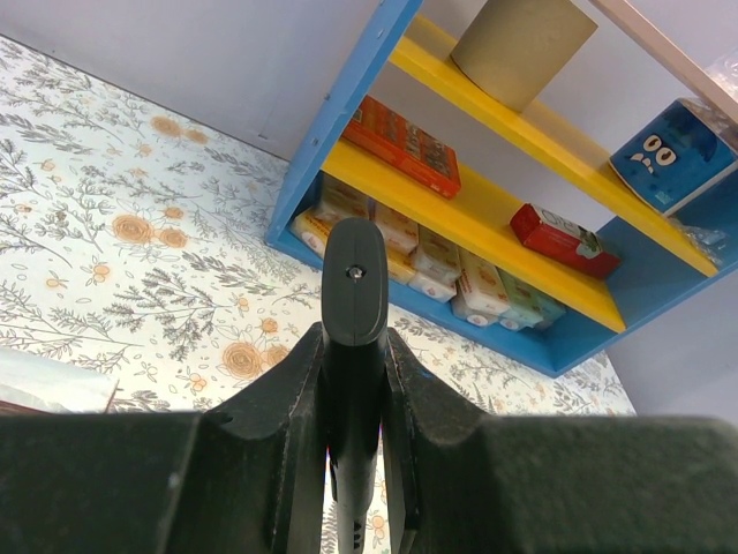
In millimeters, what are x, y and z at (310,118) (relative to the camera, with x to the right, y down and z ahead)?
(-74, -245, 680)

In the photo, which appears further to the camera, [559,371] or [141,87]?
[559,371]

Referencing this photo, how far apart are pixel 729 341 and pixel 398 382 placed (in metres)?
0.909

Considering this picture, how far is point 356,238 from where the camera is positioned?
4.05 inches

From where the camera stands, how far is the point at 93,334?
1.258 feet

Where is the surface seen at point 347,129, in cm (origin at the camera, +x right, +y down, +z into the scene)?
(-1.4, -17.7, 52.7)

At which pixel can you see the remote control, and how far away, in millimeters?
[355, 277], 95 millimeters

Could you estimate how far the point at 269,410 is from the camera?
78 millimetres

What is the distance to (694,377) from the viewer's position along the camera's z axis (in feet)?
2.569

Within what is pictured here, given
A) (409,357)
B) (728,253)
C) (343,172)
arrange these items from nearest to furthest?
1. (409,357)
2. (343,172)
3. (728,253)

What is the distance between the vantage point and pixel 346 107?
43.9 centimetres

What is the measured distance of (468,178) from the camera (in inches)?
26.42

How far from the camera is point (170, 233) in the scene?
494 millimetres

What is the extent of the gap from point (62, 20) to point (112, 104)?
0.375ft

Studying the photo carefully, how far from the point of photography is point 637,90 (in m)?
0.688

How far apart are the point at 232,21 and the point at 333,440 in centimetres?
61.3

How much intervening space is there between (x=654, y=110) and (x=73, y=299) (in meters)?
0.841

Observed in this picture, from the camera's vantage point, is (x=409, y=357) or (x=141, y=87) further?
(x=141, y=87)
